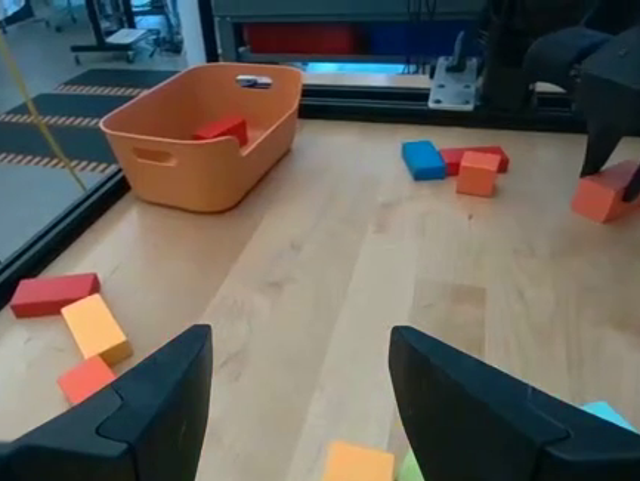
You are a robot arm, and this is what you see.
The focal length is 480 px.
Gust hitting the small light-blue block at pixel 424,163 on its centre-facing side: would it move left or right in the photo?
A) left
B) right
B) right
Split the photo with one vertical cut so the small light-blue block at pixel 424,163 and the orange block at pixel 99,338 land in different parts: is the small light-blue block at pixel 424,163 in the right or left part?
A) right
B) left
A) right
If this photo were flipped top to bottom, would the orange block at pixel 99,338 appear to the left or right of the orange cube at pixel 481,163?
A) left
B) right
A) left
Suppose the orange block at pixel 99,338 were placed in the small light-blue block at pixel 424,163's spot. Would it appear larger in the camera image than it does now?
A) no
B) yes
A) no
